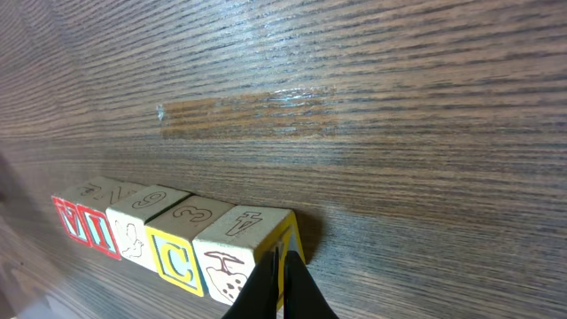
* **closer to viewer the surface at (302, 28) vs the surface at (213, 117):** surface at (302, 28)
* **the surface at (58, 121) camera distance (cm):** 19.5
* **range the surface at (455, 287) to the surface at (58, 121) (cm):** 24.2
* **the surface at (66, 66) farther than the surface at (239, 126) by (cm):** 5.0
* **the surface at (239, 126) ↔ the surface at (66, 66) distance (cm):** 12.6
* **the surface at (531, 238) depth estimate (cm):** 7.8
